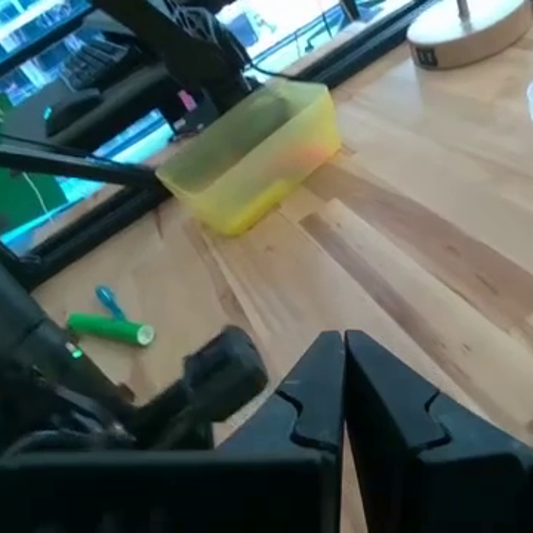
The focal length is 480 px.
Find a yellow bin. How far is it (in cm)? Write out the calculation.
Pixel: (270, 141)
Opposite edges: (191, 208), (329, 93)
Apparent span = sqrt((329 - 191)^2 + (208 - 93)^2) = 180 px
Physical span: about 18.4 cm
Distance = focal length * physical span / apparent span = 480 * 18.4 / 180 = 49.1 cm
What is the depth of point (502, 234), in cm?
34.8
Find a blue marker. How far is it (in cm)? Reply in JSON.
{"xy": [102, 290], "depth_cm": 51.9}
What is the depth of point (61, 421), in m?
0.194
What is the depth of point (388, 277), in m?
0.368
